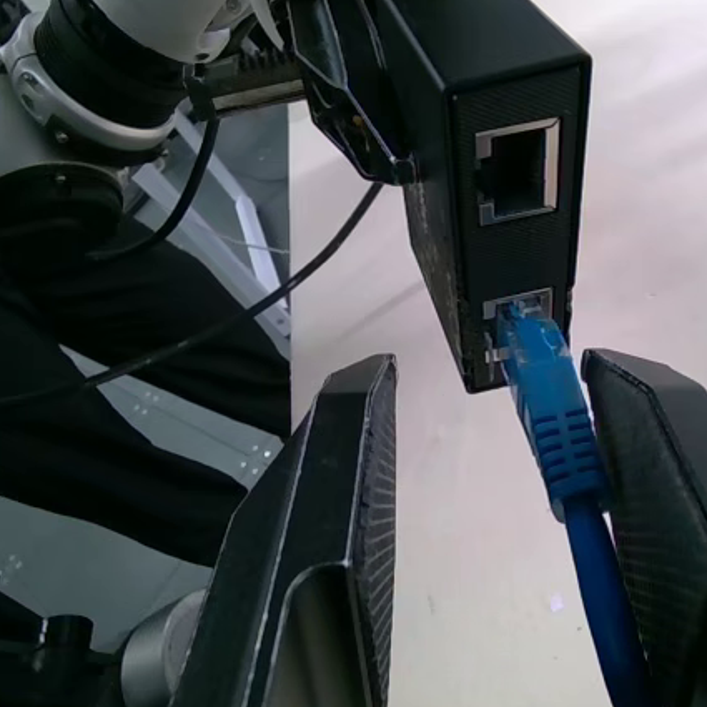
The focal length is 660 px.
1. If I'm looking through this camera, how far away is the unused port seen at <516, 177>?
approximately 9.5 centimeters
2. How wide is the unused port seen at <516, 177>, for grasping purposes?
approximately 1.2 centimeters
